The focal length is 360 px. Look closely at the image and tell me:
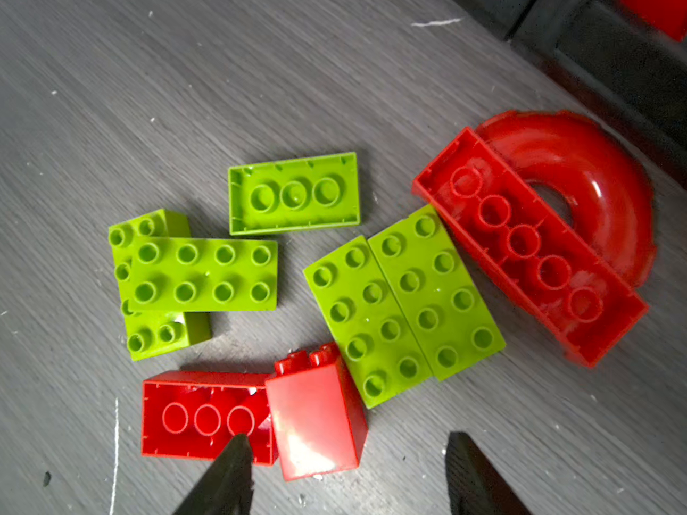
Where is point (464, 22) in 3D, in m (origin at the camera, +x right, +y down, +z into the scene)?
(0.059, -0.108, 0.170)

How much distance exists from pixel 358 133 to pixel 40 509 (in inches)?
10.15

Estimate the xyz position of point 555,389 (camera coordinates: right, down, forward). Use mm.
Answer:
(94, 55, 159)

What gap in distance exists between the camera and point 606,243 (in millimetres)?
146

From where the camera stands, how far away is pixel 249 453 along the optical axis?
8.8cm

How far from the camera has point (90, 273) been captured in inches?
8.06

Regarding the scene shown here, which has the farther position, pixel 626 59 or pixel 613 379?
pixel 613 379

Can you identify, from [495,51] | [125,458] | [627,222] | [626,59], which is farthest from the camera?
[125,458]

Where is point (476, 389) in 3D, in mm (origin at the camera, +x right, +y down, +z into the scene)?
(61, 57, 165)

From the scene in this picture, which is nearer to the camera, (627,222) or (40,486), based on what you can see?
(627,222)

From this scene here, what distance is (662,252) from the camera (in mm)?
153

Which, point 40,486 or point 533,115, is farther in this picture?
point 40,486

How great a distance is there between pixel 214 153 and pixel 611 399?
0.720 feet

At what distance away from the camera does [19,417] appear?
8.25 inches

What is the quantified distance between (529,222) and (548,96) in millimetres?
61

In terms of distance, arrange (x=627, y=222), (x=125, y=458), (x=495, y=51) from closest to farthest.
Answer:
1. (x=627, y=222)
2. (x=495, y=51)
3. (x=125, y=458)

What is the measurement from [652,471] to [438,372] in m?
0.099

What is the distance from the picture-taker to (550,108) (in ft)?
0.538

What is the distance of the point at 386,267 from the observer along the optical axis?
0.511 ft

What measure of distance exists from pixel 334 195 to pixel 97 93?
154mm

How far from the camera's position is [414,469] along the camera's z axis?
168 mm

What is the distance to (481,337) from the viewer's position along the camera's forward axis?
5.82 inches

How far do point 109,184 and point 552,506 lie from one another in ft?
0.877
